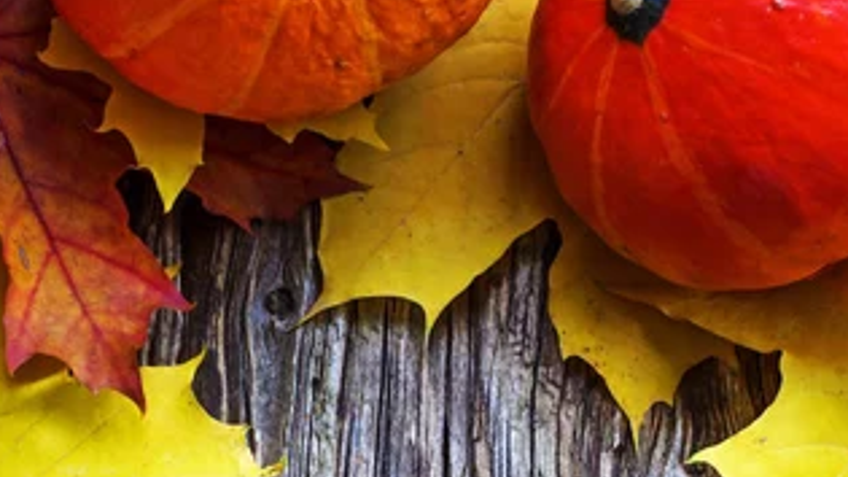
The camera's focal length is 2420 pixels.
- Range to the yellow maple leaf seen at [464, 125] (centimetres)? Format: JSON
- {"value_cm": 83.6}
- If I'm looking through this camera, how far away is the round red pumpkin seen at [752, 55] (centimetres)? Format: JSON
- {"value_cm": 76.4}
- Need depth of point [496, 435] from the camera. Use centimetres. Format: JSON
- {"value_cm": 85.3}
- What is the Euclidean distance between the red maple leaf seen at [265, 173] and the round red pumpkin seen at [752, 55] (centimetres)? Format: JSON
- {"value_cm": 17.8}
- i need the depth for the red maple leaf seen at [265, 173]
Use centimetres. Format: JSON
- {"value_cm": 83.7}
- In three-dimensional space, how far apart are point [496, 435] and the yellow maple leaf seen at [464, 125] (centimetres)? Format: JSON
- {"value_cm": 10.8}
